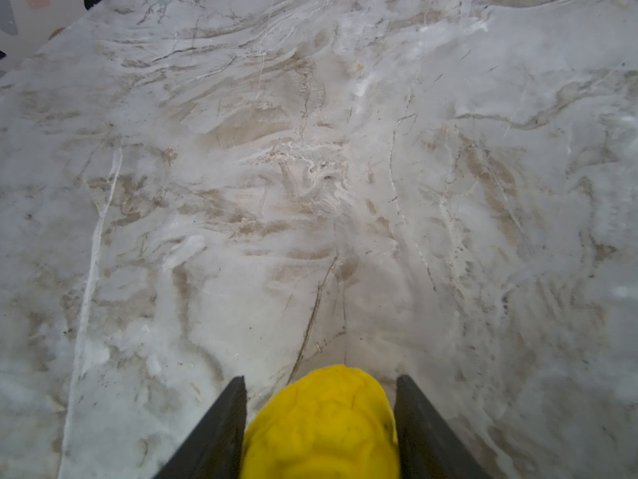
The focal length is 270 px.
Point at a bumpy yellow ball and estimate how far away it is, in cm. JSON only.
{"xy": [323, 431], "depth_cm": 7.8}
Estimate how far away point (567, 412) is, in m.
0.13
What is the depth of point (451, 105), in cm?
18.3
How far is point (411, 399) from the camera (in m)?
0.08
